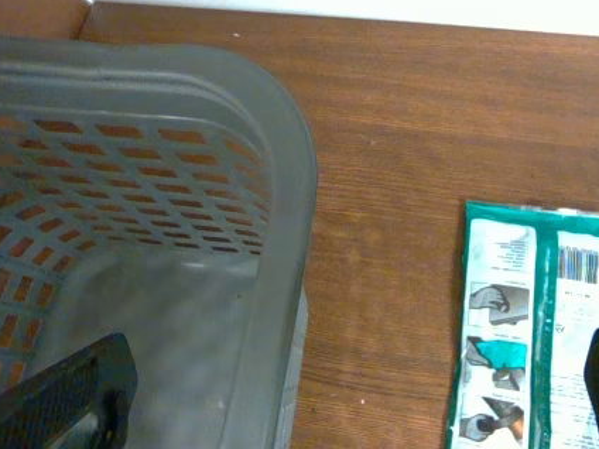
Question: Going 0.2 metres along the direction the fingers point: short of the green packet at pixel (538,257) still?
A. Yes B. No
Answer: A.

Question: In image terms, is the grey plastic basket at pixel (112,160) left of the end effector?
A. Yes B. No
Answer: A.

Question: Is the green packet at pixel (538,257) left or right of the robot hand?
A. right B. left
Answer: A.

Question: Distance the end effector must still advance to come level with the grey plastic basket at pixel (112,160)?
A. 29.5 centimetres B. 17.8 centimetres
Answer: B.

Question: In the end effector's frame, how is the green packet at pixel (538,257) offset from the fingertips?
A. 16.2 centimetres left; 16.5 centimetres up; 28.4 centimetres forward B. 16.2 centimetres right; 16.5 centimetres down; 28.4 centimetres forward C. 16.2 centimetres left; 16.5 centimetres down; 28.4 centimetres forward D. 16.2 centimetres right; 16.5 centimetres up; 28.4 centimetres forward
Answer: B.

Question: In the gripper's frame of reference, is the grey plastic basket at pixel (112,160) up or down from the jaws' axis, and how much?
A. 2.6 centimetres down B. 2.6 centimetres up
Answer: A.

